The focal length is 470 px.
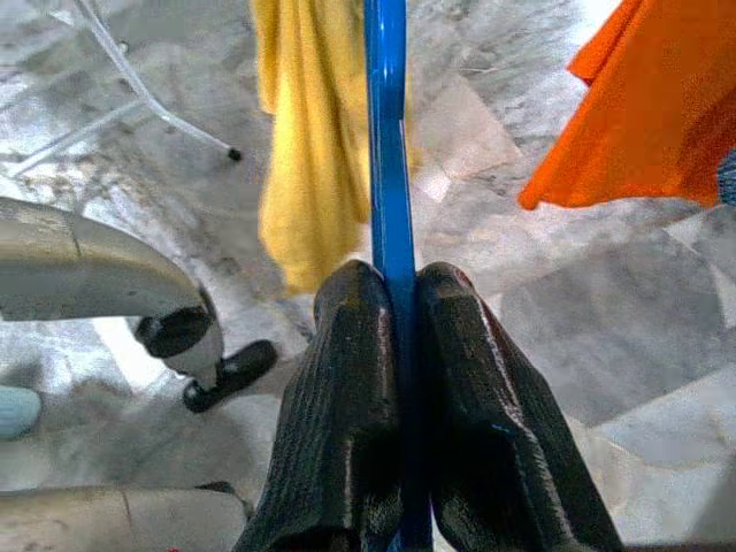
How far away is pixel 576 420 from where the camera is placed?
31.81 inches

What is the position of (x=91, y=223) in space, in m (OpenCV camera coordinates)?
(-0.245, -0.041, 0.407)

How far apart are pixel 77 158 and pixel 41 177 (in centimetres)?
8.8

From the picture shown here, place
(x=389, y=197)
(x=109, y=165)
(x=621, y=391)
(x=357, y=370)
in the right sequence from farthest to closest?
(x=109, y=165)
(x=621, y=391)
(x=389, y=197)
(x=357, y=370)

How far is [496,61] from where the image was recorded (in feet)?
3.993

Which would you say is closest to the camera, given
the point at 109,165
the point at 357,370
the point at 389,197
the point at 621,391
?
the point at 357,370

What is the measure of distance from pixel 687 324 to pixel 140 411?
1.030 meters

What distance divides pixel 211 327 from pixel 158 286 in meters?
0.119

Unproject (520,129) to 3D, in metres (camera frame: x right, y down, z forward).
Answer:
(0.359, -0.337, 1.104)

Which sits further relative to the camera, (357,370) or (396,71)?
(396,71)

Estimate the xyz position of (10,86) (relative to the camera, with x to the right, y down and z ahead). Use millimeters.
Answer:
(-945, -484, 1218)

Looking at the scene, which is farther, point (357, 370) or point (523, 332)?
point (523, 332)

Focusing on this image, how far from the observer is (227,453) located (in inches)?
30.90

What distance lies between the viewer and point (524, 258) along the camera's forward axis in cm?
94.6

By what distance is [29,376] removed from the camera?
2.856ft

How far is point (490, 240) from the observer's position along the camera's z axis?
0.965 meters

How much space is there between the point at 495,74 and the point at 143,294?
1.064m

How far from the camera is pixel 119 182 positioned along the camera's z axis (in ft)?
3.465

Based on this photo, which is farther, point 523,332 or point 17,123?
point 17,123

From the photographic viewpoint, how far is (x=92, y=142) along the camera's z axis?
3.663 feet

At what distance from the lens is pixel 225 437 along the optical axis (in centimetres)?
79.8

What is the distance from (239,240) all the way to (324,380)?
954 mm

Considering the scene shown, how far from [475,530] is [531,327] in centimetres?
87.4
